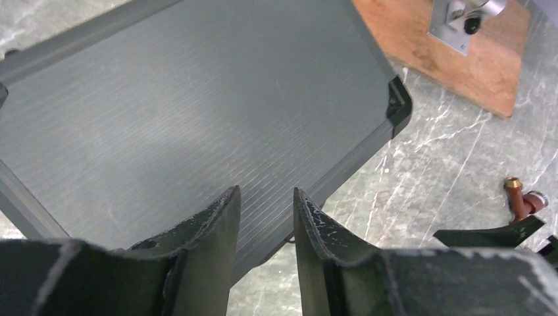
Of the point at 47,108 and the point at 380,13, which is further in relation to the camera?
the point at 380,13

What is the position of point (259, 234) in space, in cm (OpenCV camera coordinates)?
(-1.5, 6.2, 23.7)

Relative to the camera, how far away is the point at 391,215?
440 millimetres

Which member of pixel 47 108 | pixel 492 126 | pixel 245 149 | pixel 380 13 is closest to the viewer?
pixel 47 108

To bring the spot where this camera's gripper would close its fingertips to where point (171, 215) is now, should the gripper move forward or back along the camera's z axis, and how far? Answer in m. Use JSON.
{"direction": "forward", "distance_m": 0.058}

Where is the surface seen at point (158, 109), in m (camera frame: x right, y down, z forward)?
(-0.086, -0.036, 0.203)

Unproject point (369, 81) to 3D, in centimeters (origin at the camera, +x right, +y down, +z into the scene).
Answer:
(9.1, -7.8, 28.1)

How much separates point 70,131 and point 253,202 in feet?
0.448

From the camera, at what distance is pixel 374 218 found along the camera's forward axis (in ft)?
1.398

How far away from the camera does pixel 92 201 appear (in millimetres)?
187

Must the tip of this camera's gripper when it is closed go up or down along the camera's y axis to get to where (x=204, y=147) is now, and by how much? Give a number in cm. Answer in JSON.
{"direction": "up", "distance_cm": 2.7}

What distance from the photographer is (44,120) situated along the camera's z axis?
0.578 ft

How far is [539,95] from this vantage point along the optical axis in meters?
0.613

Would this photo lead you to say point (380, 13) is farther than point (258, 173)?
Yes

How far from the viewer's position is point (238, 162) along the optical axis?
228 millimetres

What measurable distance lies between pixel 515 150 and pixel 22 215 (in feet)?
2.524

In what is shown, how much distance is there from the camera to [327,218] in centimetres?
9.7

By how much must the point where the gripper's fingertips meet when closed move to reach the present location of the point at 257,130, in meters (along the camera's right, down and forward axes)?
(-0.011, -0.042, 0.085)

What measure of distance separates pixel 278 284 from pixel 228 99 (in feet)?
0.828

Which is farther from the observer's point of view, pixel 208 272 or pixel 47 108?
pixel 47 108

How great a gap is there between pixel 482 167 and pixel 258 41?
20.41 inches

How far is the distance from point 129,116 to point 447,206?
514 mm

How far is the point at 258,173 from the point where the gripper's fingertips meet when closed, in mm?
87

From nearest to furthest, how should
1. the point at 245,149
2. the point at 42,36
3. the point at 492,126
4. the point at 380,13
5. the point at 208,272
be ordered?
the point at 208,272 < the point at 245,149 < the point at 42,36 < the point at 380,13 < the point at 492,126

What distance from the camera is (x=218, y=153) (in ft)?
0.727

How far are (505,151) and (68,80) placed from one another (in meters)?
0.707

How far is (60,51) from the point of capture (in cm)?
17.9
